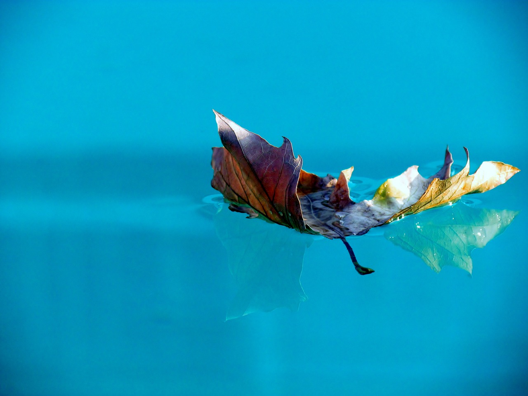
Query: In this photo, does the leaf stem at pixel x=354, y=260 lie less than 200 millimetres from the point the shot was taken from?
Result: no
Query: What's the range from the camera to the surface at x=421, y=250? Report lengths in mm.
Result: 364 millimetres
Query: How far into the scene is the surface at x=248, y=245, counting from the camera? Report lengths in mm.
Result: 371 millimetres
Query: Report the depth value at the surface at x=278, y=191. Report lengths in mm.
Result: 341 millimetres
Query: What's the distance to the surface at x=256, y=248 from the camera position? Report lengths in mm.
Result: 366 millimetres
